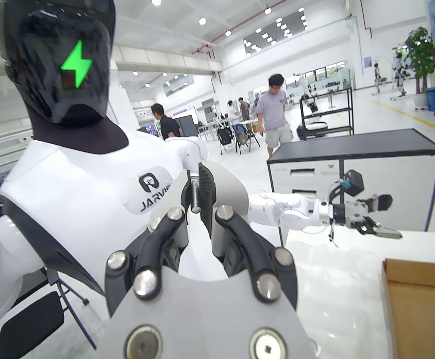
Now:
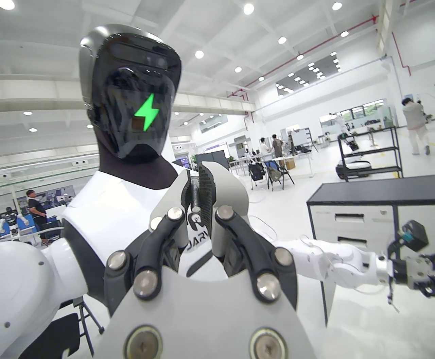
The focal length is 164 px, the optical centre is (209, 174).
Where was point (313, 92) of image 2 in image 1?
[280, 51]
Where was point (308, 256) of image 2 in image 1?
[263, 207]
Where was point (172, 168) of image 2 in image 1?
[119, 130]
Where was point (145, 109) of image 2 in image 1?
[74, 60]
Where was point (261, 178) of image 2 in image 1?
[229, 142]
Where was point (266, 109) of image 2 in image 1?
[234, 69]
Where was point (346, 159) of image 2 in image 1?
[306, 120]
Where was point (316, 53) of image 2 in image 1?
[284, 7]
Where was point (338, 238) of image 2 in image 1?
[293, 191]
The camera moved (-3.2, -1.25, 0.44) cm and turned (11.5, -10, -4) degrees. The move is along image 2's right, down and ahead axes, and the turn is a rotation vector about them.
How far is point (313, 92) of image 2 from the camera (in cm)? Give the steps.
Same point in image 1: (280, 51)
Lens distortion: too large to triangulate
Estimated depth ≈ 557.9 cm
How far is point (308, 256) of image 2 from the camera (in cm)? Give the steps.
Same point in image 1: (263, 207)
Lens distortion: too large to triangulate
Estimated depth ≈ 45.6 cm
